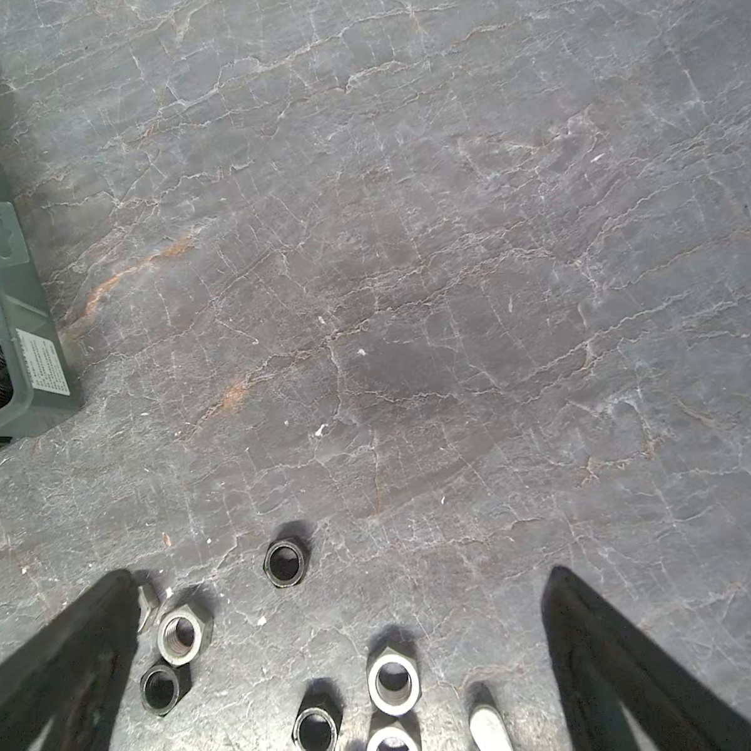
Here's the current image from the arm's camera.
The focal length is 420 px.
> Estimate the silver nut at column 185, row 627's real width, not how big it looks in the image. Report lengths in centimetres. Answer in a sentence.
To grasp the silver nut at column 185, row 627, the gripper must open about 2.7 centimetres.
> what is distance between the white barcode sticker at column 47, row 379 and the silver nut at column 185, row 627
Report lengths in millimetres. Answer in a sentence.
In the real scene, the white barcode sticker at column 47, row 379 and the silver nut at column 185, row 627 are separated by 144 millimetres, point to point.
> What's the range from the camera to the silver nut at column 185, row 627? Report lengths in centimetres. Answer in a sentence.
From the viewpoint of this photo, the silver nut at column 185, row 627 is 21.7 centimetres away.
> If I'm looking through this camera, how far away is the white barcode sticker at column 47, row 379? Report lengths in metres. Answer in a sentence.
From the lens, the white barcode sticker at column 47, row 379 is about 0.231 metres away.
